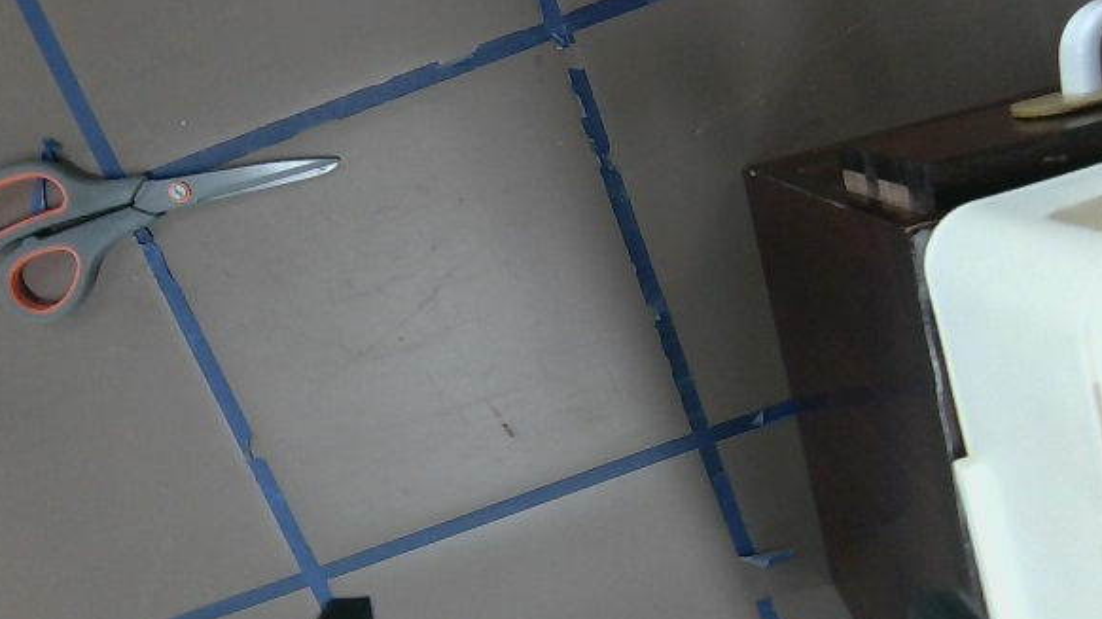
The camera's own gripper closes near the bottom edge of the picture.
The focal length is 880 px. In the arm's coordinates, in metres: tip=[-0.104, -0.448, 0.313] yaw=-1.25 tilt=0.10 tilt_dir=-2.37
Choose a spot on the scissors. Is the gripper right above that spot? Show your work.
Scissors: pixel (80, 212)
Spot straight below the gripper: (568, 289)
Offset right in the image ≈ -0.249 m
Offset up in the image ≈ 0.047 m
Image right, in the arm's axes = (cos(yaw), sin(yaw)) = (cos(-1.25), sin(-1.25)) = (0.315, -0.949)
Image up, in the arm's axes = (-sin(yaw), cos(yaw)) = (0.949, 0.315)
Move = offset right × image right + offset up × image up = -0.249 × (0.315, -0.949) + 0.047 × (0.949, 0.315) = (-0.034, 0.251) m
Goal = tip + move = (-0.104, -0.448) + (-0.034, 0.251) = (-0.138, -0.197) m
Length of the move = √((-0.034)² + 0.251²) = 0.253 m
Lined up (within 0.02 m)? 0.253 ≥ 0.02, so no
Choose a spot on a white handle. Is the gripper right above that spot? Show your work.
White handle: pixel (1082, 76)
Spot straight below the gripper: (568, 289)
Offset right in the image ≈ 0.169 m
Offset up in the image ≈ 0.100 m
Image right, in the arm's axes = (cos(yaw), sin(yaw)) = (cos(-1.25), sin(-1.25)) = (0.315, -0.949)
Image up, in the arm's axes = (-sin(yaw), cos(yaw)) = (0.949, 0.315)
Move = offset right × image right + offset up × image up = 0.169 × (0.315, -0.949) + 0.100 × (0.949, 0.315) = (0.148, -0.129) m
Goal = tip + move = (-0.104, -0.448) + (0.148, -0.129) = (0.044, -0.577) m
Length of the move = √(0.148² + (-0.129)²) = 0.196 m
Lined up (within 0.02 m)? 0.196 ≥ 0.02, so no
